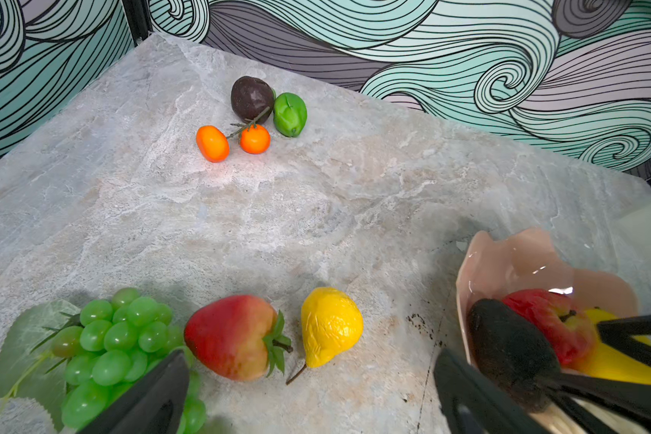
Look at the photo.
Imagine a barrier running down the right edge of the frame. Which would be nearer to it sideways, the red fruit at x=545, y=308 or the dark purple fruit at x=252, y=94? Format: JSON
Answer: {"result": "the red fruit"}
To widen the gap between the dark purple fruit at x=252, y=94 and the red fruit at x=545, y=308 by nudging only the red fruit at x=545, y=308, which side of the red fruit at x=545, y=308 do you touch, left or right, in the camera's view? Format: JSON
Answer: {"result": "left"}
